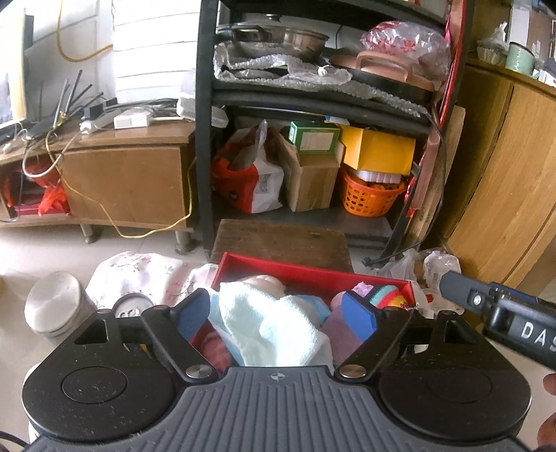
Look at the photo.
Prompt: Compared with the spot at (235, 73), is the spot at (348, 229) closer to the camera?
Response: no

Prompt: Given the spot at (334, 227) and the spot at (225, 231), return the one closer to the camera.
Response: the spot at (225, 231)

Prompt: distance from camera to the spot at (413, 276)?
Response: 0.642 metres

Prompt: Which is more close to camera, the spot at (303, 132) or the spot at (240, 297)?
Response: the spot at (240, 297)

Prompt: Estimate the distance that separates the spot at (235, 73) and the spot at (413, 276).
Response: 0.666 metres

